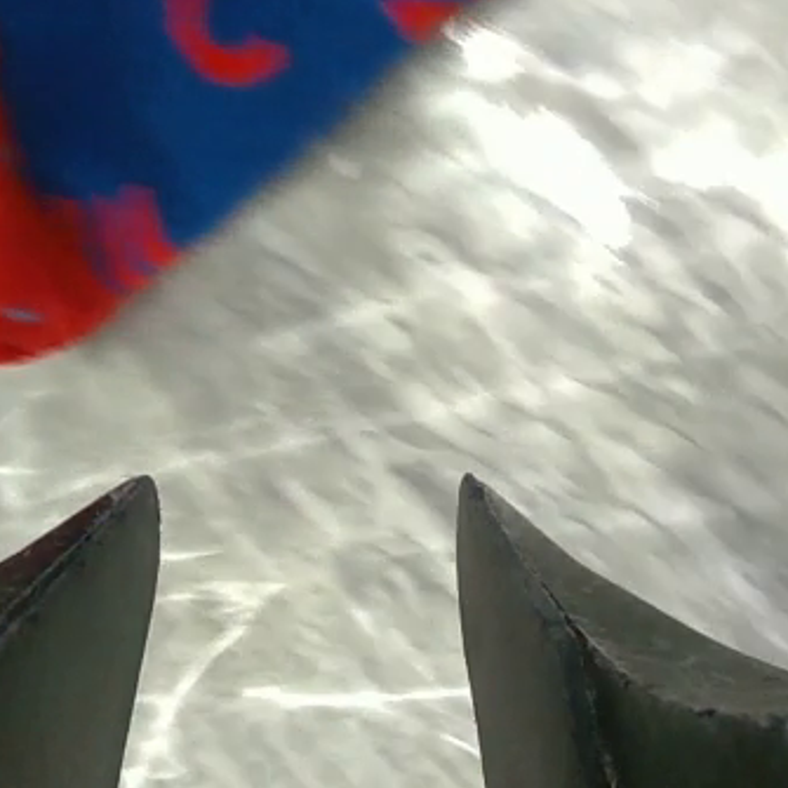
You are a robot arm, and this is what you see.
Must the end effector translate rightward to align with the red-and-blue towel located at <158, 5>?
no

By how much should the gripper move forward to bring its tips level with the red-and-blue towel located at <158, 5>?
approx. 15.2 centimetres

